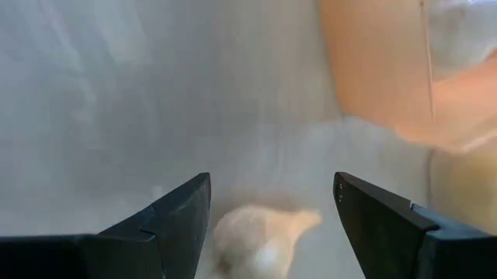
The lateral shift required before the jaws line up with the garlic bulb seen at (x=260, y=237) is 6 mm left.
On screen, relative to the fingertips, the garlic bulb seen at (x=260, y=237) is lower.
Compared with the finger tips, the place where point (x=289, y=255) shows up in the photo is lower.
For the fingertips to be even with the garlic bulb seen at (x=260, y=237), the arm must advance 25 mm.
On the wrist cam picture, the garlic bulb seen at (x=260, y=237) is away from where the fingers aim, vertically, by 52 mm down.
